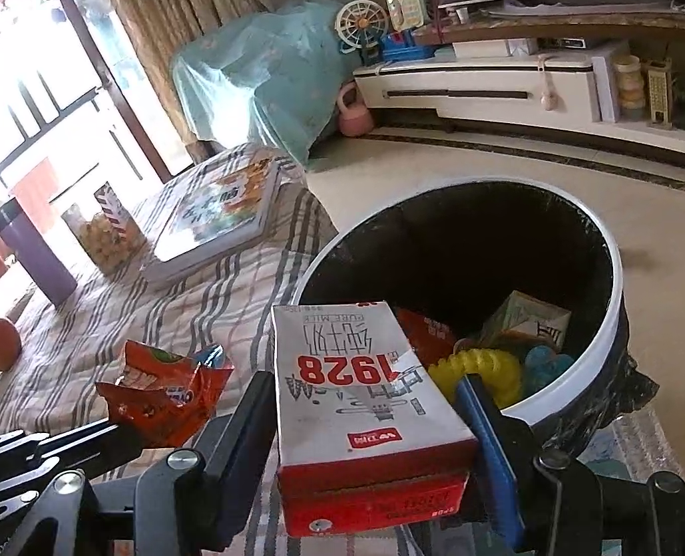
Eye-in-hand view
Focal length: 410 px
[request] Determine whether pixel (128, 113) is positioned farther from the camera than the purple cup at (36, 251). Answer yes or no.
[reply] Yes.
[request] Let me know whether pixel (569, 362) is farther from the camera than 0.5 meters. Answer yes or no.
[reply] No.
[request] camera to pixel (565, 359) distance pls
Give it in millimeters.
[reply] 235 millimeters.
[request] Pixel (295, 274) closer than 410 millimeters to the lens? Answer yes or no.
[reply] Yes.
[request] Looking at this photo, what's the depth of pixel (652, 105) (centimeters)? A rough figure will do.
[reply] 87 centimeters.
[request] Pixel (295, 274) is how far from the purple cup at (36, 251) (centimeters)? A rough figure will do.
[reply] 51 centimeters.
